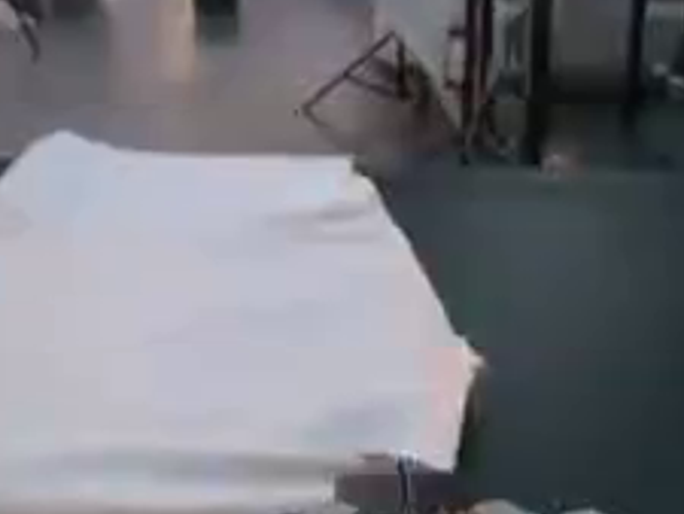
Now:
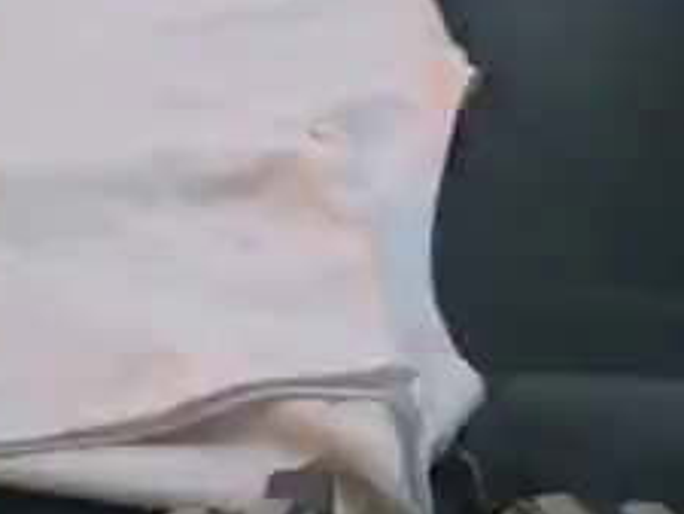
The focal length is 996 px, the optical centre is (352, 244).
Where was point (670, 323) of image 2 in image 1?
out of view
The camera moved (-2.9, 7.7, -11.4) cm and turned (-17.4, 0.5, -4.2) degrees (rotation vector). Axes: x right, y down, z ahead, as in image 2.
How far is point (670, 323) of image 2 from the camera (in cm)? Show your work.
Match in image 1: out of view, so can't triangulate
Estimated depth ≈ 29.6 cm
